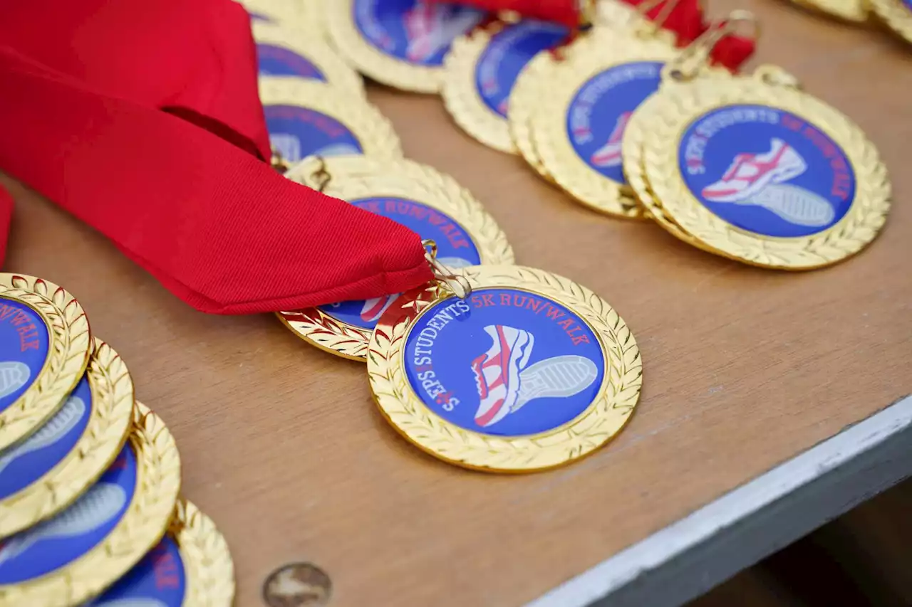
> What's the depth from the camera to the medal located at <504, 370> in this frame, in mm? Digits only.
372
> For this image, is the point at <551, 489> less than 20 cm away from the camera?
no
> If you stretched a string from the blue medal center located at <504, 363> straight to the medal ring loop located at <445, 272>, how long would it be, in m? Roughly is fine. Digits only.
0.03
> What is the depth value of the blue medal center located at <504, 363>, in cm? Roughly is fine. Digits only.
37
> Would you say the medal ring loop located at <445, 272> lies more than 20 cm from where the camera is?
yes
